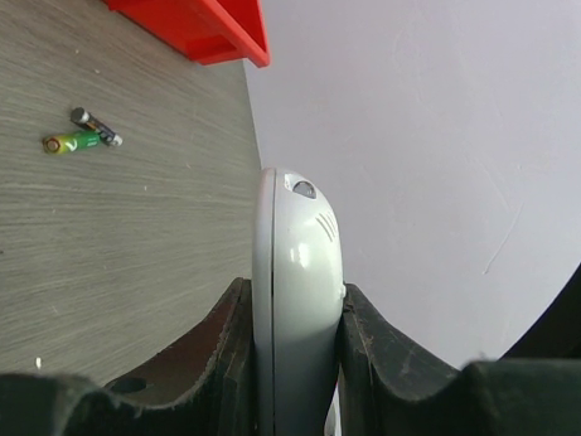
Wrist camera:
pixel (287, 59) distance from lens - 0.788 m.
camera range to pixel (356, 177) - 0.761 m.
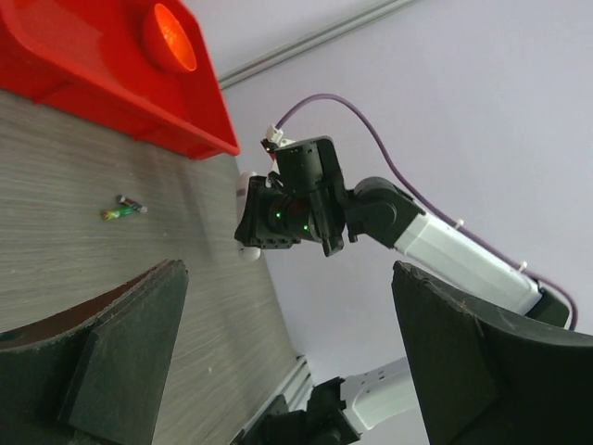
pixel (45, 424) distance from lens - 0.067 m.
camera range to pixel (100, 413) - 0.083 m.
